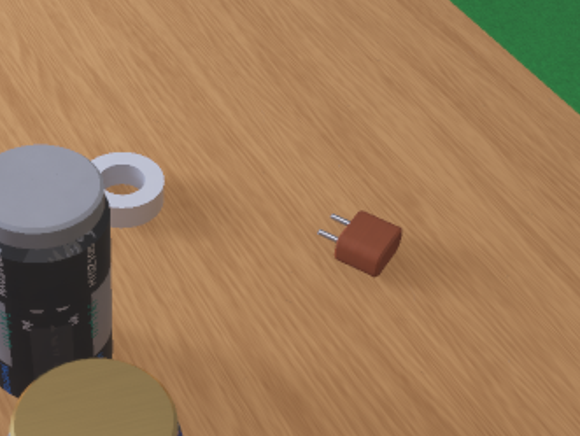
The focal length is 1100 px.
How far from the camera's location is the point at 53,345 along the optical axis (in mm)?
601

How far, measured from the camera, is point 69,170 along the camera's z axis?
22.75 inches

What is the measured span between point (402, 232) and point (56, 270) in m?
0.274

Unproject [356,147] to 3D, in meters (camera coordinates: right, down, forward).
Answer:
(0.051, -0.053, 0.843)

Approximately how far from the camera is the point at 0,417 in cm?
63.2

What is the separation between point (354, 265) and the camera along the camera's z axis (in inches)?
29.21

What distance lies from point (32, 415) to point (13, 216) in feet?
0.348

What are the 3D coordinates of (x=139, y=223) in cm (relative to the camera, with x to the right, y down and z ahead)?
(-10.4, 0.4, 75.7)

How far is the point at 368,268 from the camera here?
737 mm

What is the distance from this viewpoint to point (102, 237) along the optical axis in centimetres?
57.6

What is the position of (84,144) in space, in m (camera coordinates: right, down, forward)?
(-0.152, -0.055, 0.814)

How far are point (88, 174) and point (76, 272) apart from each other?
0.052m

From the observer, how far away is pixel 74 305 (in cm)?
58.7

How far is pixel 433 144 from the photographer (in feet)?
2.807

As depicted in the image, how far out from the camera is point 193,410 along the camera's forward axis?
2.134ft
